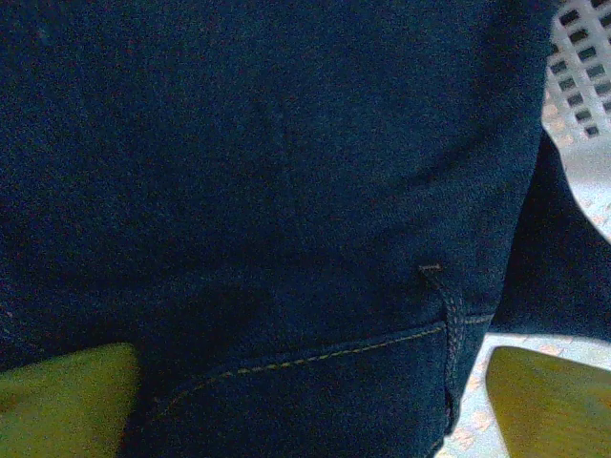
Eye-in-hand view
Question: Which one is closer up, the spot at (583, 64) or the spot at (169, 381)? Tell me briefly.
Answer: The spot at (169, 381) is nearer.

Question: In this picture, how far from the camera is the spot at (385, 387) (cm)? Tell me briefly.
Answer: The camera is 10.4 cm from the spot at (385, 387).

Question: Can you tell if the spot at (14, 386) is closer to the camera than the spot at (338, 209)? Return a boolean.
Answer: true

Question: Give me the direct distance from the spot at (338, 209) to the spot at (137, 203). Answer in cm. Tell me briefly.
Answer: About 5.0 cm apart.

